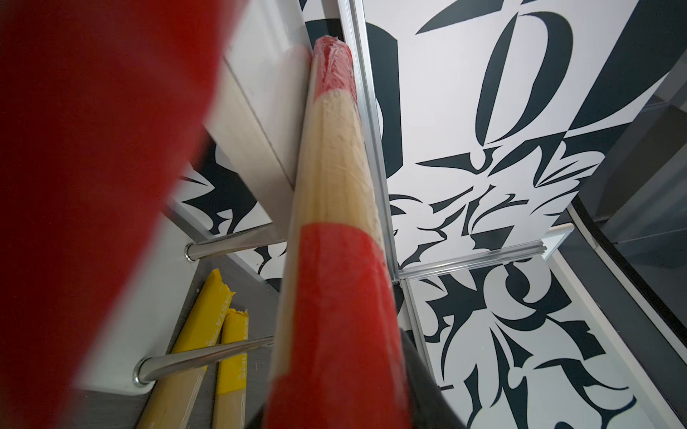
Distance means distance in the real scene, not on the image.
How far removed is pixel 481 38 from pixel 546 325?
78.4cm

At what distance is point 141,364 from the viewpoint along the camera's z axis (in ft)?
0.953

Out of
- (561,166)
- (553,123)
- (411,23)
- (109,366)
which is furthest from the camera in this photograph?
(561,166)

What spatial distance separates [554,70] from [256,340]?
1.894ft

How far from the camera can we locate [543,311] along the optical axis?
743mm

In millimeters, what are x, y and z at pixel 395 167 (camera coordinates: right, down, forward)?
(94, -76, 517)

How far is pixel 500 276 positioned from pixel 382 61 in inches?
31.06

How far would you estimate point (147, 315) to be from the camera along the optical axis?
31.0 cm

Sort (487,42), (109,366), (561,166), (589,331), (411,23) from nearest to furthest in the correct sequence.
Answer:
1. (109,366)
2. (411,23)
3. (487,42)
4. (561,166)
5. (589,331)

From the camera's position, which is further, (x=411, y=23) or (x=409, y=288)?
(x=409, y=288)

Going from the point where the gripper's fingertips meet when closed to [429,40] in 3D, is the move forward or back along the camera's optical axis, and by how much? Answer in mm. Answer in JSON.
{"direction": "forward", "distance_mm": 250}

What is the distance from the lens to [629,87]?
432mm

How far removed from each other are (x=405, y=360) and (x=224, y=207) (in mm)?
558

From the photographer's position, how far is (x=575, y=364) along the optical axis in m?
0.656

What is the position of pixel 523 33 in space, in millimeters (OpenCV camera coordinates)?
(249, -234, 349)

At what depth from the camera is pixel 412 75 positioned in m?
0.378

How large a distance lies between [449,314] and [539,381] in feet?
0.848

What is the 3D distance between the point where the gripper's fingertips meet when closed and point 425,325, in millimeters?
795

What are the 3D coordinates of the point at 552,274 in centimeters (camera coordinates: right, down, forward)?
(66.6, 21.6, 80.0)

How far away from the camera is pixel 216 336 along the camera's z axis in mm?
474

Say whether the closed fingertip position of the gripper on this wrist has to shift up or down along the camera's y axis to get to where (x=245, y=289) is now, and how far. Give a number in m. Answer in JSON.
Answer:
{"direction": "down", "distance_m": 0.163}

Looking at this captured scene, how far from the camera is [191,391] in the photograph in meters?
0.396

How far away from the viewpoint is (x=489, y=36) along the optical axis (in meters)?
0.347

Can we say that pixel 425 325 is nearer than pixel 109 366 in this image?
No

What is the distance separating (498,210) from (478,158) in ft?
0.746

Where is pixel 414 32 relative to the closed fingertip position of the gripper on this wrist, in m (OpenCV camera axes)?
(0.088, -0.276, 0.240)

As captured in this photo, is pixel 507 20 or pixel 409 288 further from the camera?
pixel 409 288
